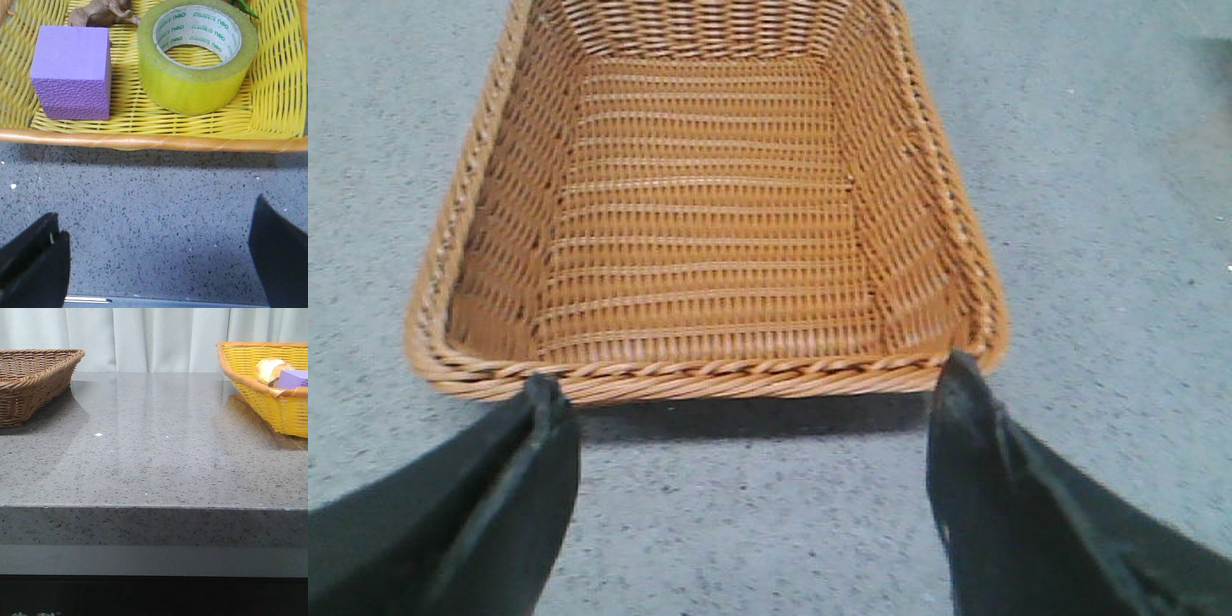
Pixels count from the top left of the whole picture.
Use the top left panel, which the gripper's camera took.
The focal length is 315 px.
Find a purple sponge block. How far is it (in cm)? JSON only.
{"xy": [71, 72], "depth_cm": 25.5}
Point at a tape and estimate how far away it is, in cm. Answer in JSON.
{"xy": [198, 55], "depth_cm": 35.1}
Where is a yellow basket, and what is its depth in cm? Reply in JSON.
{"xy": [140, 138], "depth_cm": 23.4}
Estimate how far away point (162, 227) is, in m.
0.269
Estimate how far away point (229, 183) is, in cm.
28.7
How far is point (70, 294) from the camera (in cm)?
24.6
